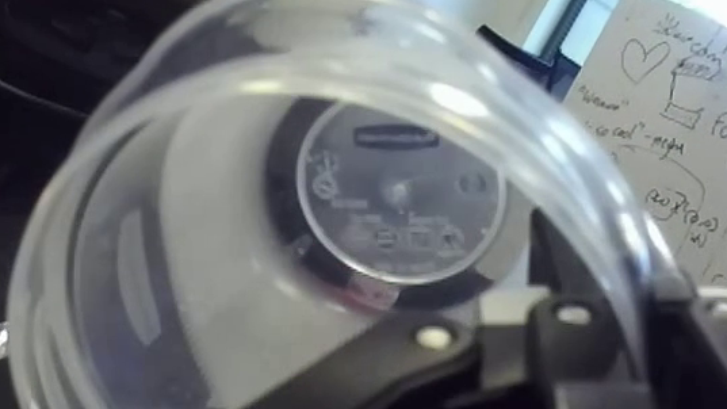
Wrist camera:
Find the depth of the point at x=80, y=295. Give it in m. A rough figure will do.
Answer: 0.17
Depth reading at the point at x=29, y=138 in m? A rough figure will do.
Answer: 3.24
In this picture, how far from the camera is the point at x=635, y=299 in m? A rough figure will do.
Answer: 0.14
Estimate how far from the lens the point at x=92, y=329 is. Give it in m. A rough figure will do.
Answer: 0.17
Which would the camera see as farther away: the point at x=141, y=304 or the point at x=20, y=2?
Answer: point at x=20, y=2
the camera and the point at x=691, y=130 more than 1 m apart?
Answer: Yes.
